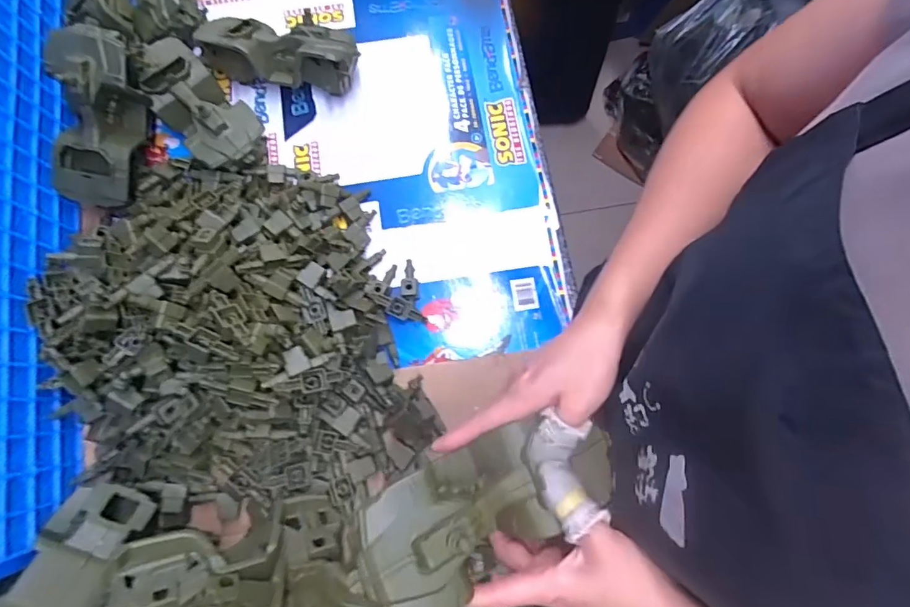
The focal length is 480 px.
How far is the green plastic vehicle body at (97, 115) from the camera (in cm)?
49.9
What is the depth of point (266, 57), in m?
0.538
